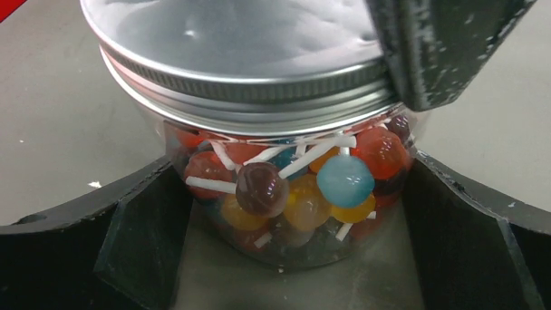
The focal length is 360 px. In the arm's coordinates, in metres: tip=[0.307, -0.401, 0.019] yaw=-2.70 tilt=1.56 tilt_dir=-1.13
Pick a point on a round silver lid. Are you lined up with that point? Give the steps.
Round silver lid: at (222, 2)
Going straight down, the gripper lands at: (296, 153)
Error right in the image ~ -0.006 m
Error up in the image ~ -0.026 m (measured in the arm's xy plane; from this camera angle, the point appears above the landing spot)
Image right, in the arm's axes = (cos(yaw), sin(yaw)) = (cos(-2.70), sin(-2.70)) = (-0.904, -0.427)
Image up, in the arm's axes = (-sin(yaw), cos(yaw)) = (0.427, -0.904)
Move = error right * image right + error up * image up = -0.006 * (-0.904, -0.427) + (-0.026) * (0.427, -0.904) = (-0.006, 0.026) m
Target = tip + move = (0.307, -0.401) + (-0.006, 0.026) = (0.301, -0.375) m
Distance to move = sqrt((-0.006)**2 + 0.026**2) = 0.027 m
Lined up (within 0.02 m)? 0.027 >= 0.02, so no
